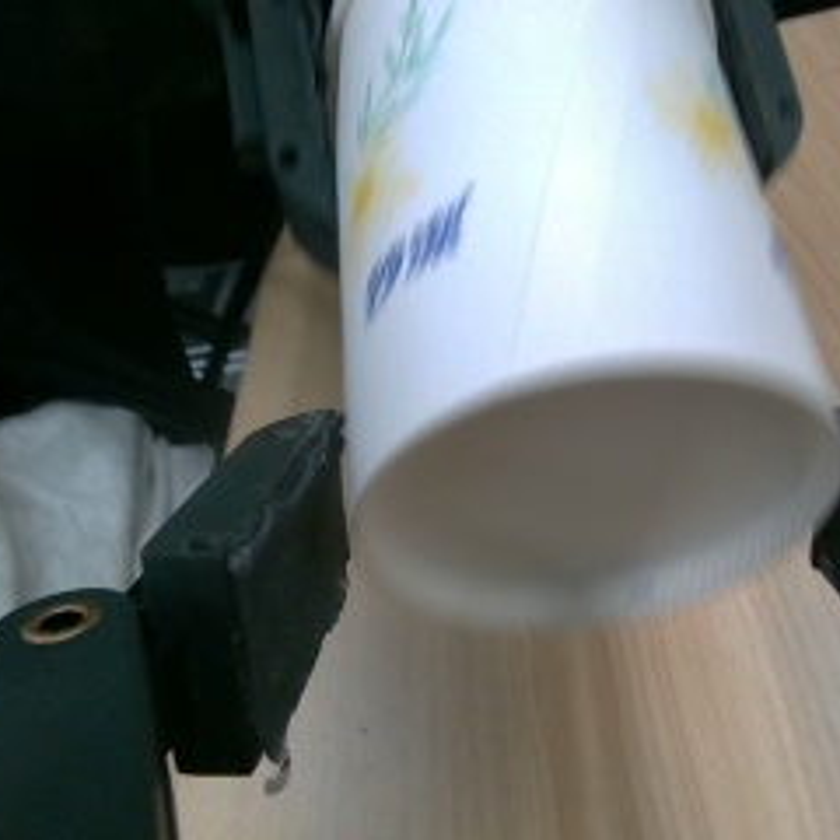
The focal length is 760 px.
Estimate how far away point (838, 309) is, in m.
0.292
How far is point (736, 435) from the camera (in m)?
0.083
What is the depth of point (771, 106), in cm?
12.5
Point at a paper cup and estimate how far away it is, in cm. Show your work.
Pixel: (596, 428)
Endpoints: (343, 317), (794, 298)
Span in the image = √((794 − 343)² + (317 − 298)²) = 451 px
Real span ≈ 5.5 cm
Distance = focal length × real span ÷ span in the image = 760 × 5.5 ÷ 451 = 9.3 cm
